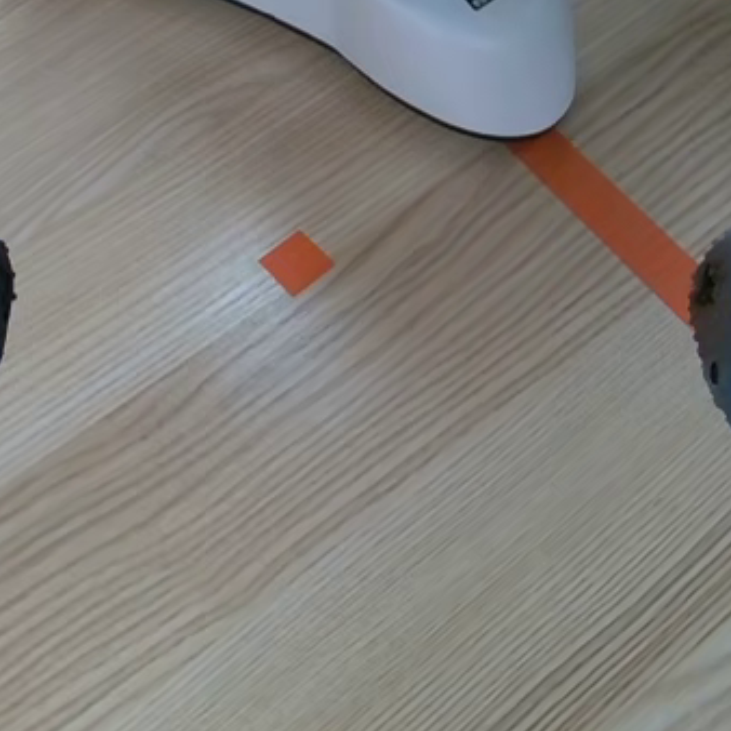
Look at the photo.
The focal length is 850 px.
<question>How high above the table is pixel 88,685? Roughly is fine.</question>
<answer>about 0 centimetres</answer>
